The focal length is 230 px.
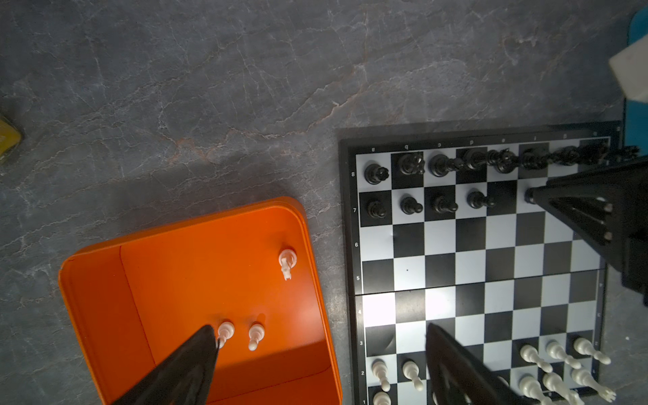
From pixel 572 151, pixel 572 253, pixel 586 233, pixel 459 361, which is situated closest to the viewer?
pixel 459 361

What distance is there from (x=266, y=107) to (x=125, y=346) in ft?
0.789

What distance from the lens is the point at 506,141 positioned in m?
0.217

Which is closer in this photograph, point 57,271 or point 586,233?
point 586,233

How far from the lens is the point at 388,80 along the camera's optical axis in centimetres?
22.0

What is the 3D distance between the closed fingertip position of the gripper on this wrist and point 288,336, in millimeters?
169

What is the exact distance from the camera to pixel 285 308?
0.236 meters

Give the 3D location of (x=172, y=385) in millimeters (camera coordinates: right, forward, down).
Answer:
(-44, 67, 49)

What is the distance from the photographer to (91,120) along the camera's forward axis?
20.7 centimetres

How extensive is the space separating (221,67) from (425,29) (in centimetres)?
19.7

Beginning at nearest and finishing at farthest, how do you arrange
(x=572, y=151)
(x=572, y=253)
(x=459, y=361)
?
(x=459, y=361)
(x=572, y=151)
(x=572, y=253)

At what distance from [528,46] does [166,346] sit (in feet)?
1.512

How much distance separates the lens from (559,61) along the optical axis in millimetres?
228

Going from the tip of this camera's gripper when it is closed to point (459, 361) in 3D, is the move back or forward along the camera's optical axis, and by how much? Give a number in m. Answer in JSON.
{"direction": "back", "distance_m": 0.022}

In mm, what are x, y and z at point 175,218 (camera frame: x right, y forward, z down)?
(-143, 222, 11)

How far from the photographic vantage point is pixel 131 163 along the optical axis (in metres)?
0.214

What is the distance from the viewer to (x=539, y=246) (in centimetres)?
23.2

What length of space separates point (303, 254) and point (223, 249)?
0.079m

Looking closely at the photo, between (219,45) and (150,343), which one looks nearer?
(219,45)

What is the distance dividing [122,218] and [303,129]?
19.3 cm

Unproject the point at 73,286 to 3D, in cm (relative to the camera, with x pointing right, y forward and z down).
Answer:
(-18.9, 17.2, 5.7)

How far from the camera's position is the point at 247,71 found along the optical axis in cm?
21.1

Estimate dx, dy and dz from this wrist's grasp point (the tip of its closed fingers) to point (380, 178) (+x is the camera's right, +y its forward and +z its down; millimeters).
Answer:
(50, 97, -73)

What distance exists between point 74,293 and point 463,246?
33.5 centimetres

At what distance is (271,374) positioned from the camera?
0.799 feet

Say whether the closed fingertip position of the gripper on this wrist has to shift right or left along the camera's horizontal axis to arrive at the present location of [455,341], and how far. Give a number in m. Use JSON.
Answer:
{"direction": "right", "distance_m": 0.048}

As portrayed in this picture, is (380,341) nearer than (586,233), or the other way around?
(586,233)
